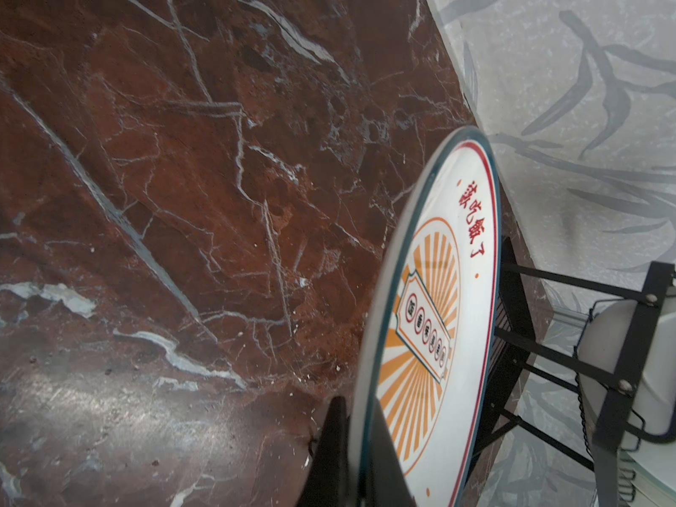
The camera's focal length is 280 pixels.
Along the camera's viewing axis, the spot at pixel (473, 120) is 0.44 meters out.
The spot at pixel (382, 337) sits 0.07 meters from the camera.
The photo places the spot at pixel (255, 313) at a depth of 0.30 meters.
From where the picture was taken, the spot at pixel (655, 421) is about 0.21 meters away.
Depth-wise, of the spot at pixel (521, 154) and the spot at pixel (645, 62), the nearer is the spot at pixel (645, 62).
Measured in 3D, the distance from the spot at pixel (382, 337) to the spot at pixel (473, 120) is 0.48 meters.
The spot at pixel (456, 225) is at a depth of 0.17 meters.
